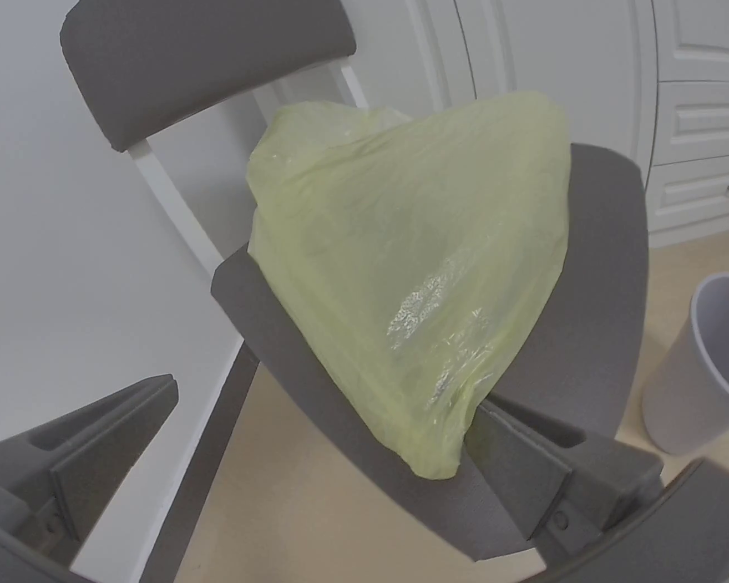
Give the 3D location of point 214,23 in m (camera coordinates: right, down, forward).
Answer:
(-0.155, -0.295, 0.202)

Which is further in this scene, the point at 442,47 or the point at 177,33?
the point at 442,47

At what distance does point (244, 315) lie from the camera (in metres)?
0.25

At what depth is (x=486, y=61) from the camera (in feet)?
1.24

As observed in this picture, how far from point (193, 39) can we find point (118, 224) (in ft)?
1.14

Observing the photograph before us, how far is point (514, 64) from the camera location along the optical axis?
0.37 metres

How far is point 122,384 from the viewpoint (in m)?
0.38

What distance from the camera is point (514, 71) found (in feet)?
1.25

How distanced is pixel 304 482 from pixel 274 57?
0.71m

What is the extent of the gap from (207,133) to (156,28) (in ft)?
1.46

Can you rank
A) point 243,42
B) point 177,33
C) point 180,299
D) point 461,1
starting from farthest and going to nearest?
1. point 180,299
2. point 461,1
3. point 243,42
4. point 177,33

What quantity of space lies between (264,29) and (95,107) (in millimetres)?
221

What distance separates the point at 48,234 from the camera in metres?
0.26

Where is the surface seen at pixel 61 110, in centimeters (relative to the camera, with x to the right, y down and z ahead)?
(-47.6, -27.2, 23.5)

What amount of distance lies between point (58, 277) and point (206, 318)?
0.33 meters

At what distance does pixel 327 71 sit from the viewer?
15.55 inches

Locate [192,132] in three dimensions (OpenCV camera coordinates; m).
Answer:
(-0.389, -0.360, 0.514)

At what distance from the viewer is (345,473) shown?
0.52 m

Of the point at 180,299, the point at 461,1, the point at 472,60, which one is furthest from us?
the point at 180,299

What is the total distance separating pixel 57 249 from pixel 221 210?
397 mm

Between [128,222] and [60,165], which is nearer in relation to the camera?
[60,165]

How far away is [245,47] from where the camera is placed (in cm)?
23.7
